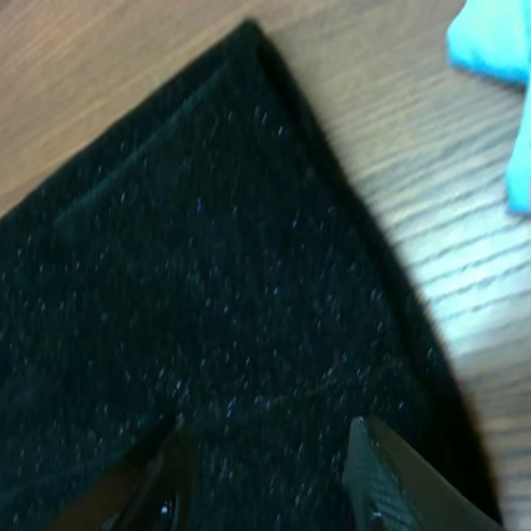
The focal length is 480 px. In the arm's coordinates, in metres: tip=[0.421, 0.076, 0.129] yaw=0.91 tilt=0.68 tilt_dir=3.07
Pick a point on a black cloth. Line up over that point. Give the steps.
Black cloth: pixel (186, 288)
Going straight down, the gripper lands at: (390, 375)
Offset right in the picture ~ -0.110 m
Offset up in the picture ~ 0.042 m
Picture right, in the arm's axes = (cos(yaw), sin(yaw)) = (cos(0.91), sin(0.91)) = (0.614, 0.790)
Picture up, in the arm's axes = (-sin(yaw), cos(yaw)) = (-0.790, 0.614)
Move = offset right * picture right + offset up * picture up = -0.110 * (0.614, 0.790) + 0.042 * (-0.790, 0.614) = (-0.101, -0.061) m
Target = tip + move = (0.421, 0.076) + (-0.101, -0.061) = (0.320, 0.015) m
Distance to move = sqrt((-0.101)**2 + (-0.061)**2) = 0.118 m
Lined up before moving (within 0.02 m)? 0.118 >= 0.02, so no
